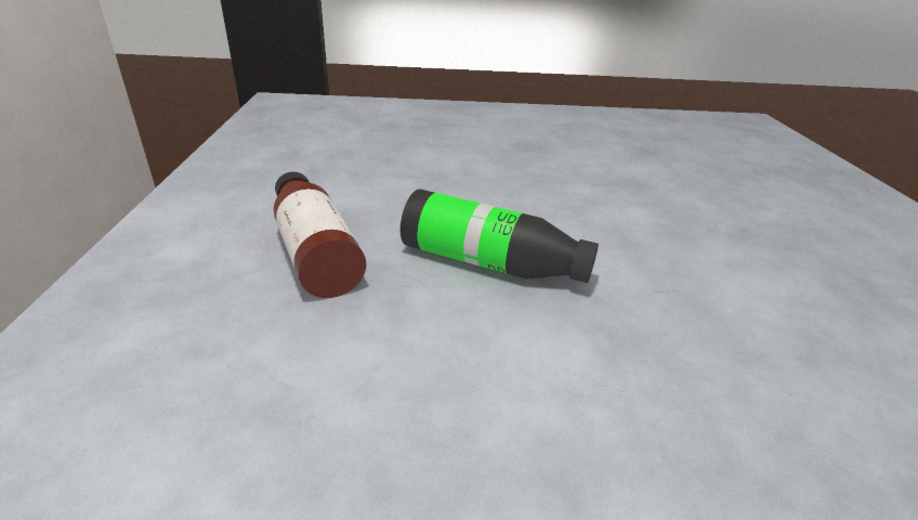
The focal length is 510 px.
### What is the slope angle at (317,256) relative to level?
approx. 90 deg

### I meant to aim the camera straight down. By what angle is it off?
approx. 57 deg

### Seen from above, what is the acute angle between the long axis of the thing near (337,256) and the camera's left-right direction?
approx. 64 deg

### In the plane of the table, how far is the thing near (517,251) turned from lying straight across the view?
approx. 23 deg

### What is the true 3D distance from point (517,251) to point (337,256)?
approx. 5 inches

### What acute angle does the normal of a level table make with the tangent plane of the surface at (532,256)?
approx. 16 deg

